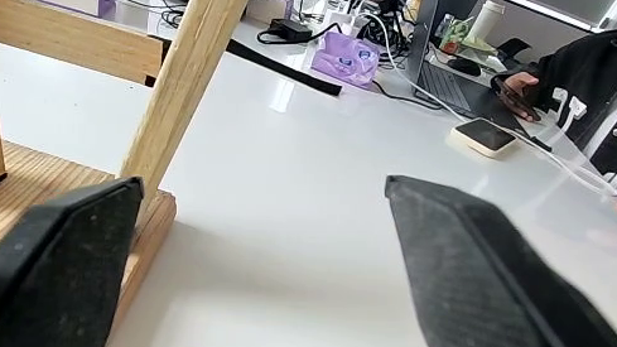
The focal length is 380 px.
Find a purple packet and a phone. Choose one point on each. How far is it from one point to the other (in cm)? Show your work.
Purple packet: pixel (346, 58), depth ≈ 68.4 cm
Phone: pixel (478, 134), depth ≈ 63.6 cm
Difference in the image plane ≈ 25.3 cm
Depth difference = 68.4 - 63.6 = 4.8 cm
Total distance = sqrt(difference in the image plane^2 + depth difference^2) = sqrt(25.3^2 + 4.8^2) = 25.8 cm
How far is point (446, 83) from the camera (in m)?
0.867
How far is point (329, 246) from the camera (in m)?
0.320
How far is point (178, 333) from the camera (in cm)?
22.2
